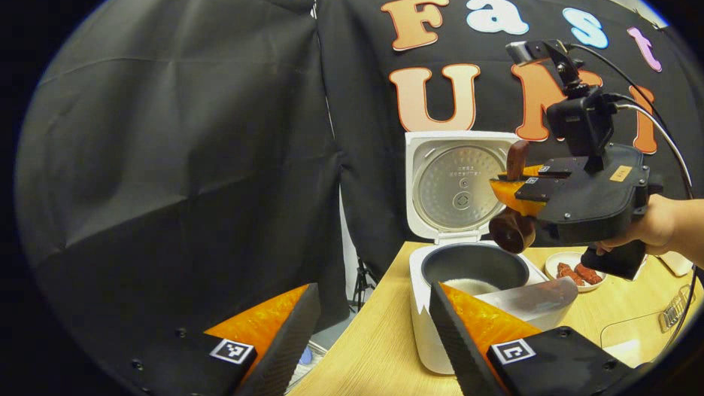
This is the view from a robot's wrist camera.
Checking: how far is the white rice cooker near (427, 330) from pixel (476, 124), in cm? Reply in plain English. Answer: Roughly 72.7 centimeters in a straight line.
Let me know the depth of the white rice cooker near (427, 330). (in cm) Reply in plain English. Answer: Somewhere near 26.8 centimeters.
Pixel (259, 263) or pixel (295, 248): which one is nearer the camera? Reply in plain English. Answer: Pixel (259, 263), by the look of it.
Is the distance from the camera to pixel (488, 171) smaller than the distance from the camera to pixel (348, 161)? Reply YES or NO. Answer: YES
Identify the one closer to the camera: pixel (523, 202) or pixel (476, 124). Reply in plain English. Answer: The closer one is pixel (523, 202).
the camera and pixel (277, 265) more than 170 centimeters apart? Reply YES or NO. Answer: NO
